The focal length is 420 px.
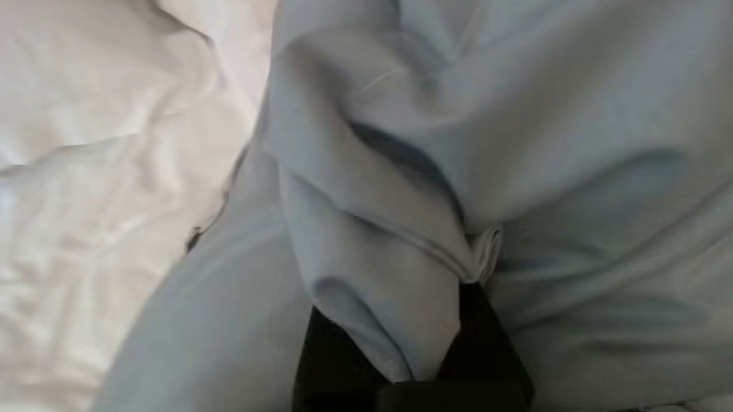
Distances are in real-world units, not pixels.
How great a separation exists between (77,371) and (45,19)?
352 millimetres

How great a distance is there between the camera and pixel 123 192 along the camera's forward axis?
1.431ft

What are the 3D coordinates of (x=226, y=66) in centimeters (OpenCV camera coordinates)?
(-16.0, -15.9, 47.1)

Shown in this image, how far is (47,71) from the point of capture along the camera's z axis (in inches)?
16.74

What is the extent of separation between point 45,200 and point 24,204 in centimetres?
2.4

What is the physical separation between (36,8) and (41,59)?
0.165ft

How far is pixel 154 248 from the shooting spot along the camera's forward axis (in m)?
0.404

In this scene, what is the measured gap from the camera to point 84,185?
44.5cm

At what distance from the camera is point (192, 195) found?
16.60 inches

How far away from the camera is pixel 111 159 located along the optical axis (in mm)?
454

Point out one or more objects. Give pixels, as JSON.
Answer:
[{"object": "penguin pillow", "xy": [522, 129]}]

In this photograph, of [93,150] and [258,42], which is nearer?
[258,42]

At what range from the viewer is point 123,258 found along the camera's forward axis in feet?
1.327

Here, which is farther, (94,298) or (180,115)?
(180,115)

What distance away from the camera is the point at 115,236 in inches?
16.37

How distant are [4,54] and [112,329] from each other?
300 mm

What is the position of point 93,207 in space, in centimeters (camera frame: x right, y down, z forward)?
(-28.9, 0.1, 43.3)
